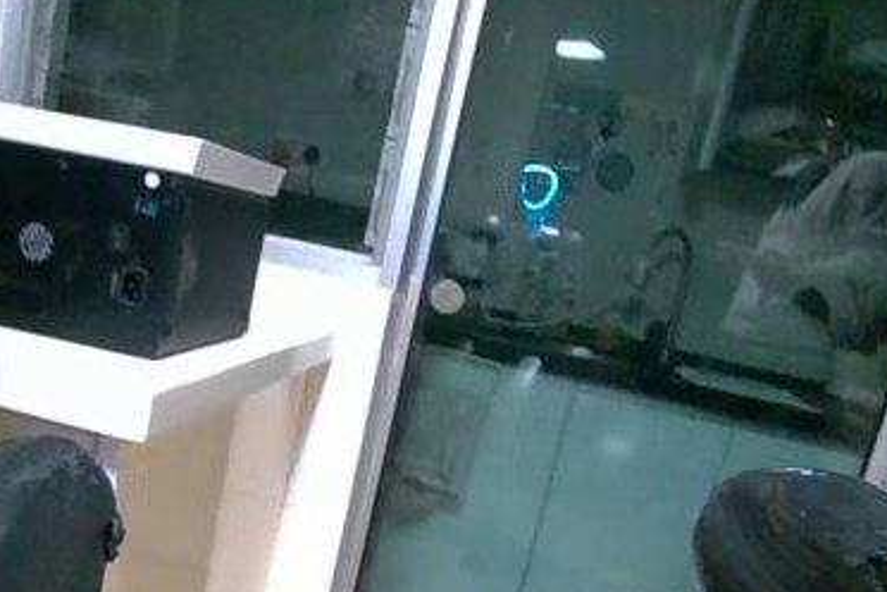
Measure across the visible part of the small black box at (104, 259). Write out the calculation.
Real span ≈ 13.2 cm
Endpoints: (89, 341), (123, 163)
Span in pixels = √((123 - 89)² + (341 - 163)²) = 181 px
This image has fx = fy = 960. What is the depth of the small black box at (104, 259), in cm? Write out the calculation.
Distance from the camera = focal length × real span / span in pixels = 960 × 13.2 / 181 = 70.0 cm
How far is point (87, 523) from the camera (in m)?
0.093
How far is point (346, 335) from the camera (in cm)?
103.9
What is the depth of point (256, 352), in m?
0.835
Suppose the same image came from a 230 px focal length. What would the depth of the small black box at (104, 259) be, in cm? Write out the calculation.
Distance from the camera = focal length × real span / span in pixels = 230 × 13.2 / 181 = 16.8 cm
